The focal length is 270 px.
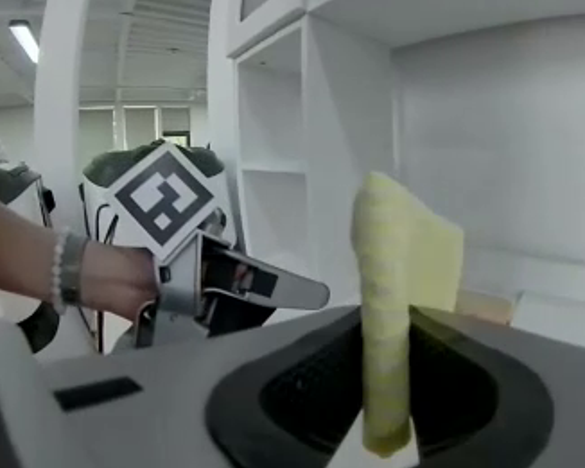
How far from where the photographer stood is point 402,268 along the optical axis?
0.300 feet

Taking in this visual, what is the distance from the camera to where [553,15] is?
0.650 ft

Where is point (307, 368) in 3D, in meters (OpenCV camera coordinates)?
(0.003, 0.037, 0.076)

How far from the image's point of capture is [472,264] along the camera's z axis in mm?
457

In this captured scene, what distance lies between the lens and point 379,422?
96mm

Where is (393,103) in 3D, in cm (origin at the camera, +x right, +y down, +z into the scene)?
(21.9, -30.0, 54.0)

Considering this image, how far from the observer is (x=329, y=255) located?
1.583ft

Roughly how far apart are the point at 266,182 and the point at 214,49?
1.22 m

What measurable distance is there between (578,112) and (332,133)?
427mm

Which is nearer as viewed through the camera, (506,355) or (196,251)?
(506,355)

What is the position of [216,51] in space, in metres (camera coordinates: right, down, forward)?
(-0.491, -0.976, 1.361)

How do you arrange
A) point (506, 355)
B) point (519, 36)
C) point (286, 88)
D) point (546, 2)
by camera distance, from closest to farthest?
point (506, 355) < point (546, 2) < point (519, 36) < point (286, 88)

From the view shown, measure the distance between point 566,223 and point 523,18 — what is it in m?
0.38

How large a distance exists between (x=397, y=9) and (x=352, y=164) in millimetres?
277

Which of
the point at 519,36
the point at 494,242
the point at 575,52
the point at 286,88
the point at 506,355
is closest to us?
the point at 506,355

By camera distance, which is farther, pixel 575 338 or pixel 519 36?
pixel 519 36

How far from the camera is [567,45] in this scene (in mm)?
211

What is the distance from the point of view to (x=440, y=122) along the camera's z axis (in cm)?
46.1

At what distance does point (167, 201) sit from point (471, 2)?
453 mm

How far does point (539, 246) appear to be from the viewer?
0.35 metres

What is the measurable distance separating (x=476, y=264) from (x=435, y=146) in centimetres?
26.4

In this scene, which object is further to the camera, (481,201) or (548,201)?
(481,201)

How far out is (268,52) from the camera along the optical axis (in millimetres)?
504
